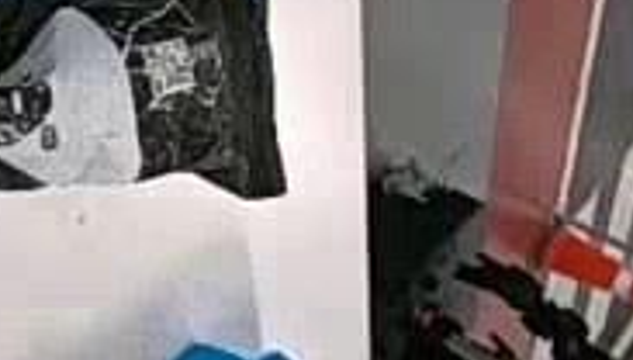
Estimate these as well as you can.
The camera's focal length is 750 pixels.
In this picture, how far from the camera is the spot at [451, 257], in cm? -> Close to 213.6 cm.
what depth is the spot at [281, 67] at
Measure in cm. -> 52.5 cm, roughly.
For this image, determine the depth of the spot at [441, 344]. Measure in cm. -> I'd say 214.8 cm.
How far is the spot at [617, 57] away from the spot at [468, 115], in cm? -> About 158.7 cm, straight-line.
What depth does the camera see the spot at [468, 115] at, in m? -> That's 2.738 m.
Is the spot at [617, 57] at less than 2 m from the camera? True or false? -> false
